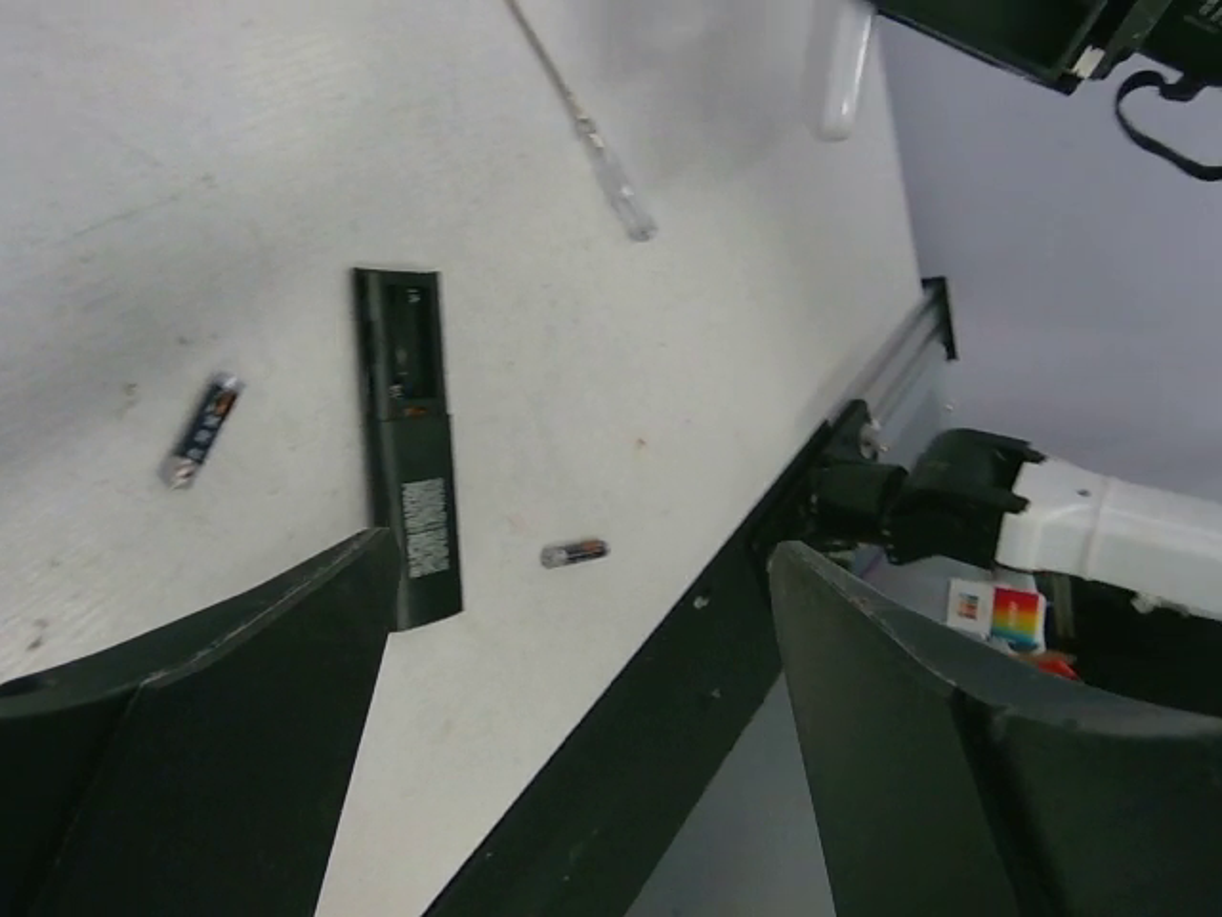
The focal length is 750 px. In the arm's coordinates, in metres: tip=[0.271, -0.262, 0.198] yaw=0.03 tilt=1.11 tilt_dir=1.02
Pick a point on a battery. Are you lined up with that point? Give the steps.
Battery: pixel (197, 440)
Spot straight below the gripper: (227, 496)
Offset right in the picture ≈ -0.013 m
Offset up in the picture ≈ 0.020 m
Picture right, in the arm's axes = (cos(yaw), sin(yaw)) = (cos(0.03), sin(0.03)) = (1.000, 0.030)
Picture up, in the arm's axes = (-sin(yaw), cos(yaw)) = (-0.030, 1.000)
Move = offset right · picture right + offset up · picture up = -0.013 · (1.000, 0.030) + 0.020 · (-0.030, 1.000) = (-0.014, 0.020) m
Goal = tip + move = (0.271, -0.262) + (-0.014, 0.020) = (0.257, -0.242) m
Distance to move = √((-0.014)² + 0.020²) = 0.024 m
Lined up (within 0.02 m)? 0.024 ≥ 0.02, so no
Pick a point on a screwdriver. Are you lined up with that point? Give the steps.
Screwdriver: pixel (613, 180)
Spot straight below the gripper: (227, 496)
Offset right in the picture ≈ 0.199 m
Offset up in the picture ≈ 0.162 m
Picture right, in the arm's axes = (cos(yaw), sin(yaw)) = (cos(0.03), sin(0.03)) = (1.000, 0.030)
Picture up, in the arm's axes = (-sin(yaw), cos(yaw)) = (-0.030, 1.000)
Move = offset right · picture right + offset up · picture up = 0.199 · (1.000, 0.030) + 0.162 · (-0.030, 1.000) = (0.194, 0.168) m
Goal = tip + move = (0.271, -0.262) + (0.194, 0.168) = (0.465, -0.094) m
Distance to move = √(0.194² + 0.168²) = 0.257 m
Lined up (within 0.02 m)? 0.257 ≥ 0.02, so no
